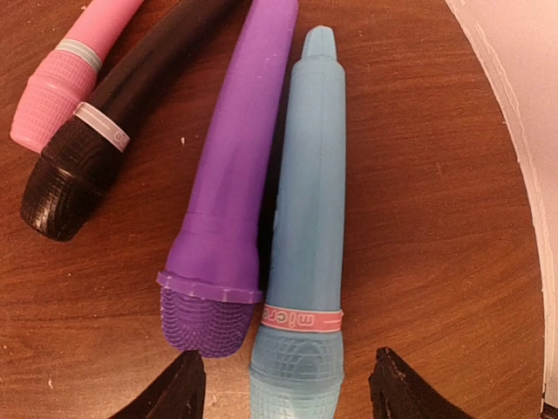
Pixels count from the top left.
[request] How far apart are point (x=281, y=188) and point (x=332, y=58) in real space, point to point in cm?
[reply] 8.3 cm
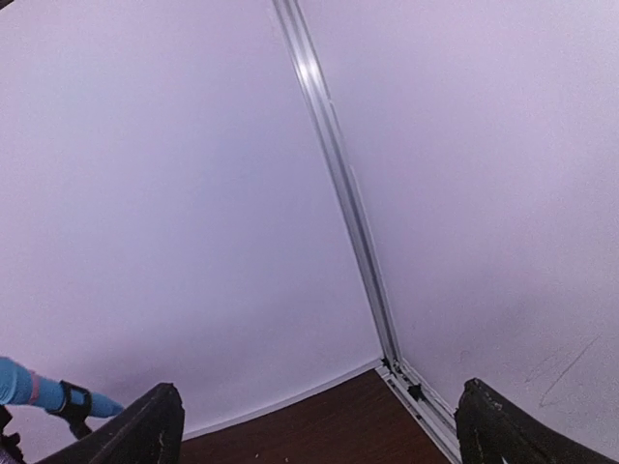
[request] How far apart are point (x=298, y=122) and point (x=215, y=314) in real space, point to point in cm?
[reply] 35.8 cm
